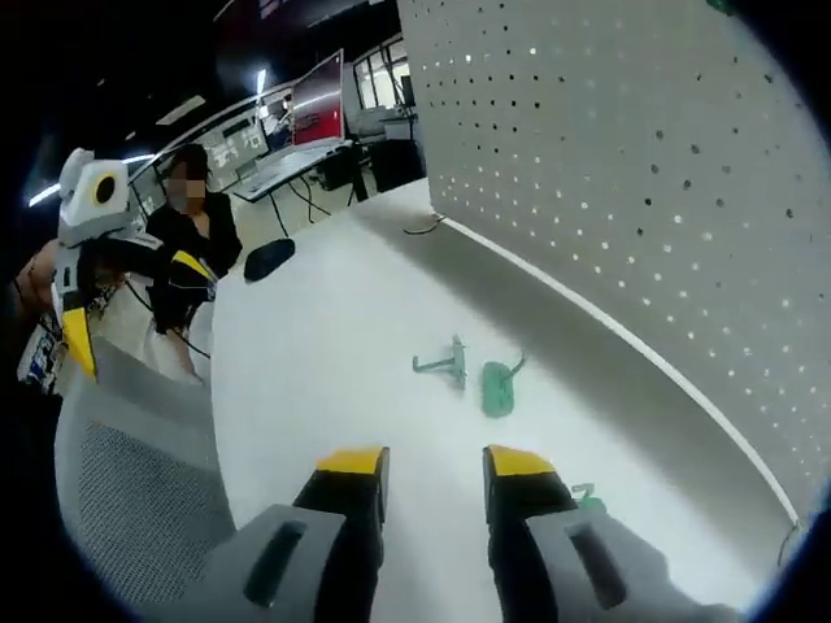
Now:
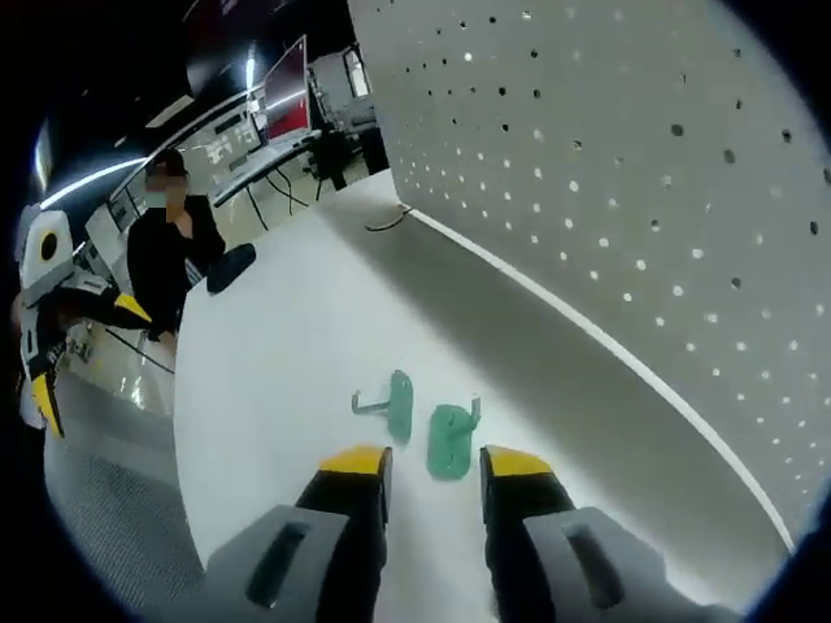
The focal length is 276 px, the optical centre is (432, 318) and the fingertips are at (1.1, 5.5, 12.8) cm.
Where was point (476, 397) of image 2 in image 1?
[522, 360]
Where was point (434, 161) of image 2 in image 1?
[473, 179]
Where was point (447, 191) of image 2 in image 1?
[482, 205]
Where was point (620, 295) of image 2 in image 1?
[639, 299]
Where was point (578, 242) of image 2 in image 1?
[590, 247]
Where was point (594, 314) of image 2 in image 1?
[616, 314]
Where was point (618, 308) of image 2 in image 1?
[638, 310]
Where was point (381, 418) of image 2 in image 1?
[441, 374]
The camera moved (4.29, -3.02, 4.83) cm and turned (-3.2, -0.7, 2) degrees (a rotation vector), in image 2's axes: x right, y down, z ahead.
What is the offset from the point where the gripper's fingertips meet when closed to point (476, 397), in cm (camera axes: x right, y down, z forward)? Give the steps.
In image 1: (522, 360)
Lens distortion: small
With the camera's turn undone = (522, 360) rotated by (3.2, 0.7, -2) degrees = (526, 341)
Shift in y = 341 - 397 = -56 px
Pixels from centre = 341 - 318 = 23 px
Depth = (focal length * move down - pixels from centre * move ahead) / shift = (276 * (-3.02) - 23 * 4.83) / (-56) = (-833.52 - 111.09) / (-56) = -944.61 / (-56) = 16.9 cm
Right of the camera ~ 2.8 cm
Down from the camera ~ 5.0 cm
From the fingertips = (right, down, depth) - fingertips = (2.8, 5.0, 16.9) - (1.1, 5.5, 12.8) = (1.7, -0.5, 4.1) cm
Between the fingers? no
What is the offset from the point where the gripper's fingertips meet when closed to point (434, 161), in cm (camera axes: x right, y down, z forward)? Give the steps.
In image 1: (473, 179)
Lens distortion: too large to triangulate
Depth ~ 22.2 cm
Right of the camera ~ 0.2 cm
Down from the camera ~ -14.4 cm
From the fingertips = (right, down, depth) - fingertips = (0.2, -14.4, 22.2) - (1.1, 5.5, 12.8) = (-0.9, -19.9, 9.4) cm
Between the fingers? no
